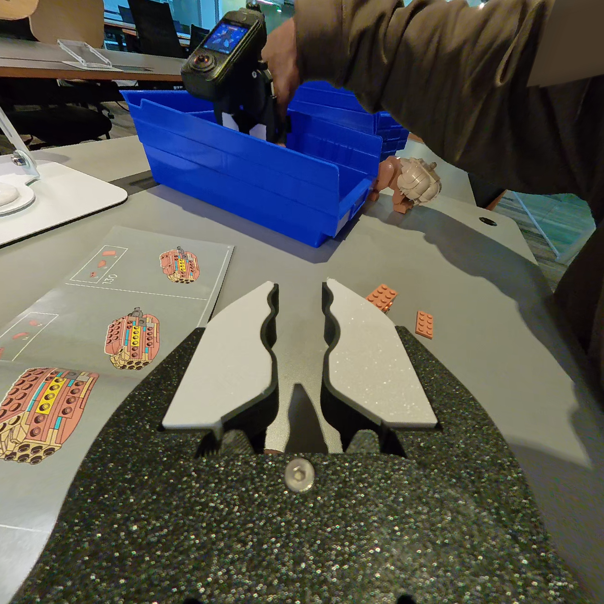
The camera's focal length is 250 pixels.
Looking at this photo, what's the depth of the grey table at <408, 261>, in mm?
The grey table at <408, 261> sits about 342 mm away.

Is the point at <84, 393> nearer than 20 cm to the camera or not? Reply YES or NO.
YES

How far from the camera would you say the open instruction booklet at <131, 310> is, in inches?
The open instruction booklet at <131, 310> sits about 7.9 in away.

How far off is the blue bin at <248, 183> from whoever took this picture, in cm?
29.8 cm from the camera.

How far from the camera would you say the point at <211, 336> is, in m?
It's roughly 0.090 m from the lens.

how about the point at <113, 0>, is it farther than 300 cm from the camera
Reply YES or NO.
YES

